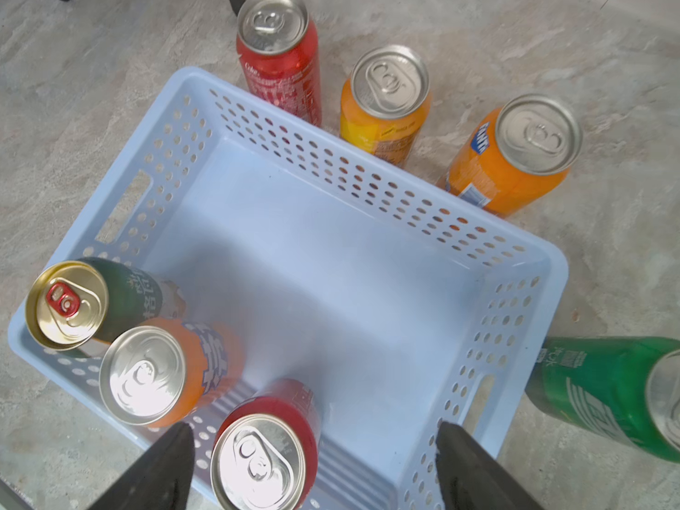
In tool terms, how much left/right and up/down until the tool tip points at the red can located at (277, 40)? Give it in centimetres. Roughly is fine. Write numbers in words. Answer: Left by three centimetres, then up by twelve centimetres.
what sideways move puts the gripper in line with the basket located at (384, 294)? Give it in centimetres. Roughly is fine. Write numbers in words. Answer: Right by seven centimetres.
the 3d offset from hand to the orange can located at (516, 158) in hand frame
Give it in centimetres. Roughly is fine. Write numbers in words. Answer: Right by thirteen centimetres, then up by five centimetres, then forward by fifteen centimetres.
